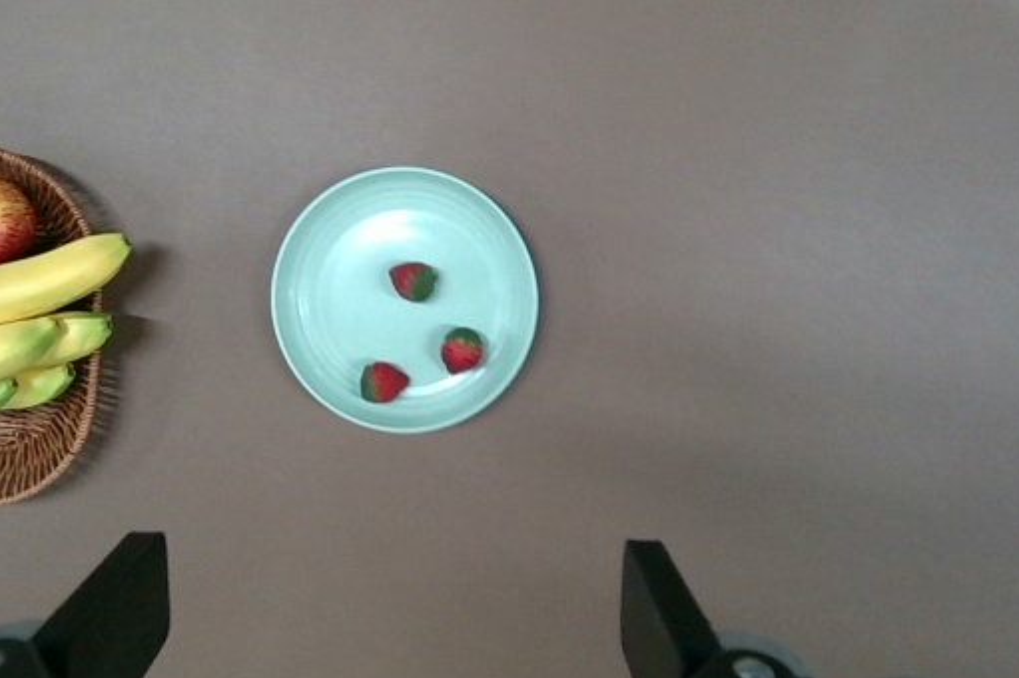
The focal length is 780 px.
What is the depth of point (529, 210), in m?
0.59
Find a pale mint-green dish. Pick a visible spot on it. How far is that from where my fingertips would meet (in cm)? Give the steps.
Where the fingertips would meet: at (396, 584), depth: about 16.4 cm
Pale mint-green dish: at (320, 254), depth: about 58.9 cm
Forward = object depth - fingertip depth = 58.9 - 16.4 = 42.5 cm
Right of the fingertips: about -8.5 cm
Down from the fingertips: about -9.1 cm
Total distance = sqrt(forward^2 + right^2 + down^2) = sqrt(42.5^2 + (-8.5)^2 + (-9.1)^2) = 44.3 cm
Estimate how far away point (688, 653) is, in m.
0.11
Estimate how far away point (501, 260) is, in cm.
58.3
